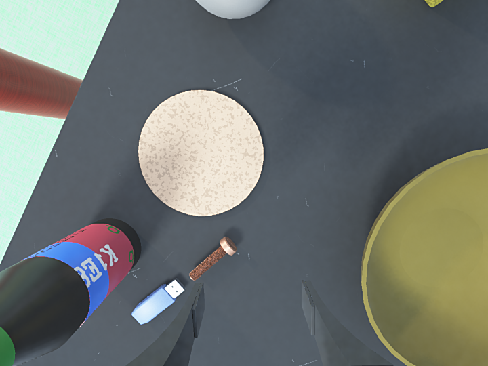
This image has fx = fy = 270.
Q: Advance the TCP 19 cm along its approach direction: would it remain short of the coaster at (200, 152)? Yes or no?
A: No.
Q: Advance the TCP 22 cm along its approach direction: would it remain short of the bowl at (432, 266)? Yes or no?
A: No.
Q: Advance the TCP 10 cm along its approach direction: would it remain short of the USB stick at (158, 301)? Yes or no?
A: No.
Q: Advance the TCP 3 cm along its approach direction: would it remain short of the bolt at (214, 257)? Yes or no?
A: Yes.
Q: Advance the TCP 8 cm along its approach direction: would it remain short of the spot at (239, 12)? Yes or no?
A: No.
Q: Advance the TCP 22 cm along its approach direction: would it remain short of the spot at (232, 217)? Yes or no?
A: No.
